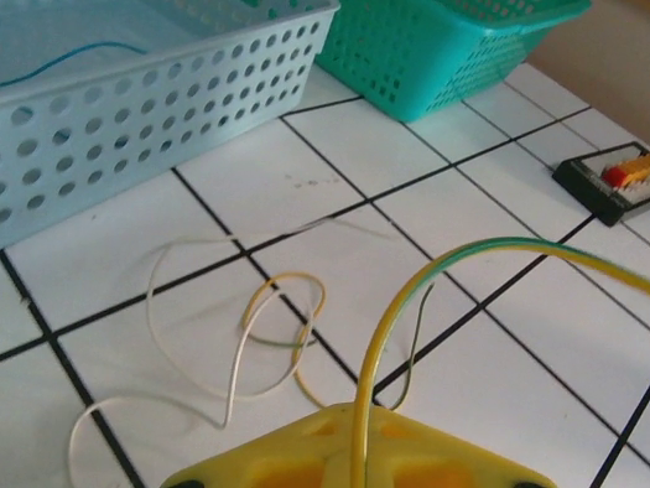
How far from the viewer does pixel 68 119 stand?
20.8 cm

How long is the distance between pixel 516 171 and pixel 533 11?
20.1cm

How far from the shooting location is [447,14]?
0.310 meters

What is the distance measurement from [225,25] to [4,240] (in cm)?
24.2

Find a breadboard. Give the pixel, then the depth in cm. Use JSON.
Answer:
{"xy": [628, 178], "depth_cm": 41.0}

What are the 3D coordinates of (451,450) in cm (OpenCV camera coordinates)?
(1.9, 3.1, 7.1)

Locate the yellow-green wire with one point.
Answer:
(510,244)

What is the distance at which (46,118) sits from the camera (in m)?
0.199

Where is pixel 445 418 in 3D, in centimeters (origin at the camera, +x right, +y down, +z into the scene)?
(5.7, 8.3, 23.0)

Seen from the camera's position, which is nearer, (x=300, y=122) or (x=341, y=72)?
(x=300, y=122)

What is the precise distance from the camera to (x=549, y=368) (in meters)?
0.269

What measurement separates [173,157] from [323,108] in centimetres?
14.6

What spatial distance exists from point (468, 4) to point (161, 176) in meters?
0.413

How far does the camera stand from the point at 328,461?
0.069 meters

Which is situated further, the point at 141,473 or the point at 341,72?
the point at 341,72

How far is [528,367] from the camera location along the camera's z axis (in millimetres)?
265

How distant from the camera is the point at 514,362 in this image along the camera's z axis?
0.869 ft

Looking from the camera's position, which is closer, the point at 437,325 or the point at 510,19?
the point at 437,325

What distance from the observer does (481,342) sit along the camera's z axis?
0.268 metres
